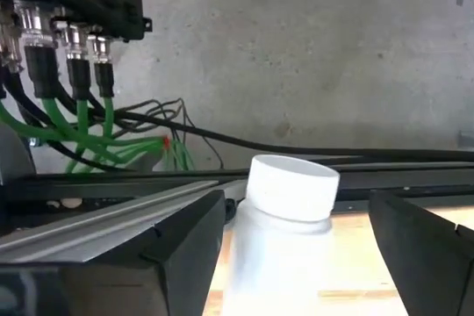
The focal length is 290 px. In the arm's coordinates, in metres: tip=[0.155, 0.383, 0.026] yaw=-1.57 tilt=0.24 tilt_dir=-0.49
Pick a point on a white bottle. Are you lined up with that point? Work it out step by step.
White bottle: at (282, 224)
Going straight down, the gripper lands at: (304, 204)
Error right in the image: about -0.008 m
Error up in the image: about -0.009 m
Image right, in the arm's axes = (cos(yaw), sin(yaw)) = (cos(-1.57), sin(-1.57)) = (0.001, -1.000)
Image up, in the arm's axes = (-sin(yaw), cos(yaw)) = (1.000, 0.001)
Move = error right * image right + error up * image up = -0.008 * (0.001, -1.000) + (-0.009) * (1.000, 0.001) = (-0.009, 0.008) m
New position = tip + move = (0.155, 0.383) + (-0.009, 0.008) = (0.146, 0.391) m
Distance to move = sqrt((-0.009)^2 + 0.008^2) = 0.012 m
Lined up (within 0.02 m)? 0.012 < 0.02, so yes
